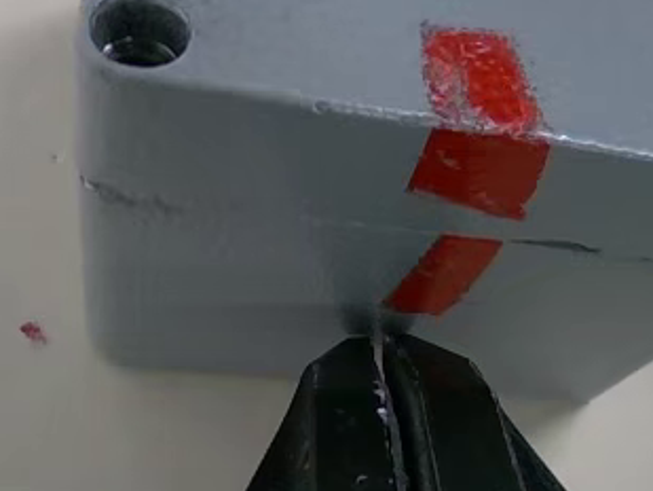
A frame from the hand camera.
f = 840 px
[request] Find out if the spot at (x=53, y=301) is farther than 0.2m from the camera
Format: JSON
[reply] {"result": false}
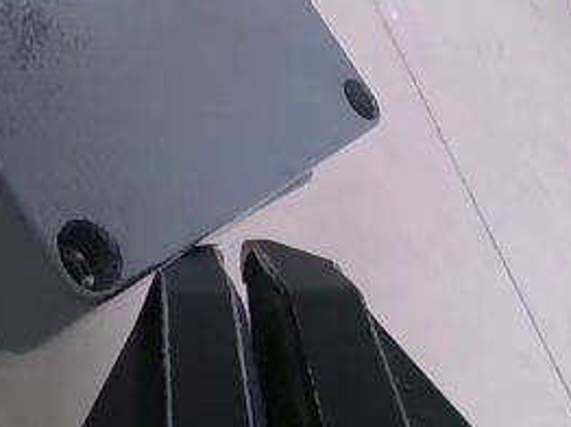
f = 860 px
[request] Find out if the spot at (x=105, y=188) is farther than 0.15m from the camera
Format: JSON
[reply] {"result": false}
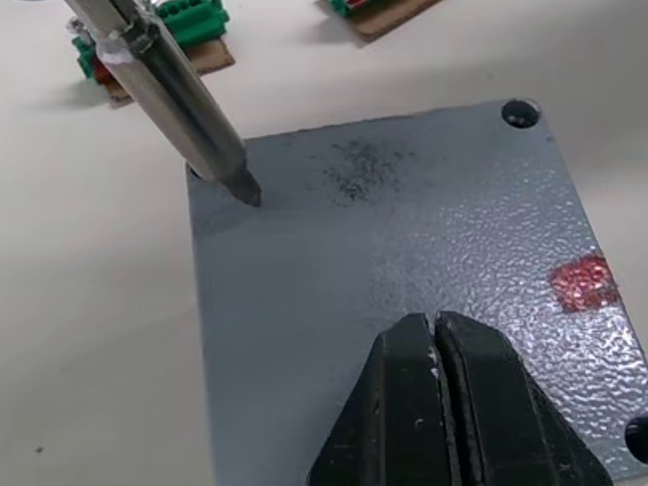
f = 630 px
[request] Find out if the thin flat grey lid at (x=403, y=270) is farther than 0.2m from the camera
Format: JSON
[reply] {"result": false}
